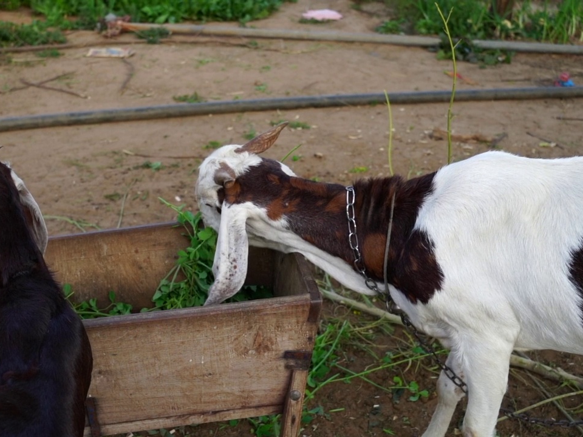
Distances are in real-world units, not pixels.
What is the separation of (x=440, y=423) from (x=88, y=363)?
68.3 inches

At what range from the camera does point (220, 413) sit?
118 inches

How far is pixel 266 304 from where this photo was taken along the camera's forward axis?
2719 millimetres

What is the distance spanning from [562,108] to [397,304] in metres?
4.70

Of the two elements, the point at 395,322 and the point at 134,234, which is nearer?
the point at 134,234

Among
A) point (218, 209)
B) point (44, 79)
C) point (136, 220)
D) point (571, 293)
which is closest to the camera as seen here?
point (571, 293)

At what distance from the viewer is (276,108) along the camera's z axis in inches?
257

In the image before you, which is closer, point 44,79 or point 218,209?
point 218,209

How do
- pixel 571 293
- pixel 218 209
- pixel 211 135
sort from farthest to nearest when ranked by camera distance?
pixel 211 135, pixel 218 209, pixel 571 293

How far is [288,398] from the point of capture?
2.96m

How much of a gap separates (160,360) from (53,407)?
576 millimetres

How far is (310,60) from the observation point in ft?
27.2

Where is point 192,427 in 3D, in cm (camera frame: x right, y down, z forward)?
(-50, 106, 350)

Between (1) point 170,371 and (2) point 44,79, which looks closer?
(1) point 170,371

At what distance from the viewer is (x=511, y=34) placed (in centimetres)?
919

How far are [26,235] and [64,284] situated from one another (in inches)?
30.5

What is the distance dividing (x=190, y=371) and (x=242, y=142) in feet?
11.0

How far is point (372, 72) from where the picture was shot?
793 centimetres

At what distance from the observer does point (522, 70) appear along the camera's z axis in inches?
321

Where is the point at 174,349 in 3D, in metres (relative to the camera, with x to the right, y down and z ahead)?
(-0.46, 0.52, 2.75)

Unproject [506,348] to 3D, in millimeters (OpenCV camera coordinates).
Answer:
(879, 534, 2911)

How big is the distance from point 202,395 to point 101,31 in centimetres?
733

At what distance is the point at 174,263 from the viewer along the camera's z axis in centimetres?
356
